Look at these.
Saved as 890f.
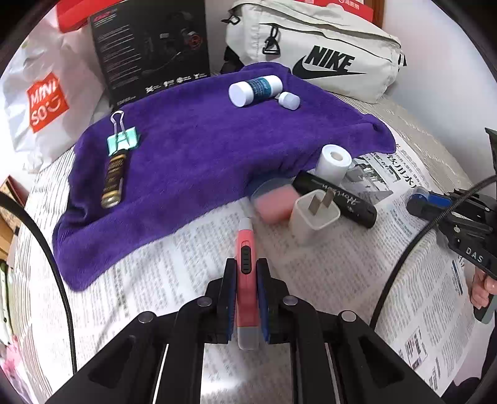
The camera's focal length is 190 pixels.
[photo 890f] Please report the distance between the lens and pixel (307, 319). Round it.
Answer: Approximately 6cm
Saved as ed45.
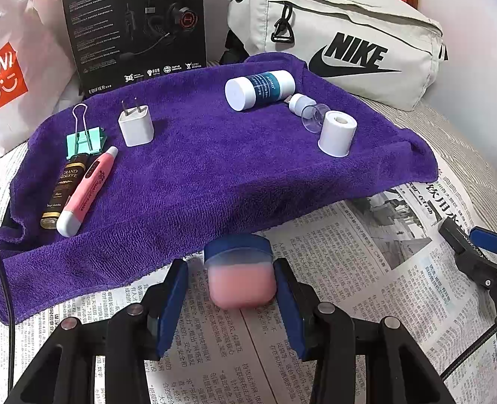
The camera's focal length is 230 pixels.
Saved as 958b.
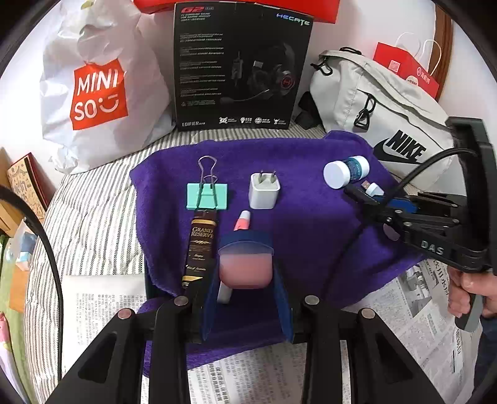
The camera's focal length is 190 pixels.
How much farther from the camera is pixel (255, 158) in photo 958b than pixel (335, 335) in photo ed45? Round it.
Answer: 17cm
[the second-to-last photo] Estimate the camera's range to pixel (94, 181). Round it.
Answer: Approximately 14cm
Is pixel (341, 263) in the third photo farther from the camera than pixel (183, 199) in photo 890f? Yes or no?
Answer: Yes
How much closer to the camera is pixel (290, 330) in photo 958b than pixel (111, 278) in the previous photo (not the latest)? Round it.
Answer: 4cm
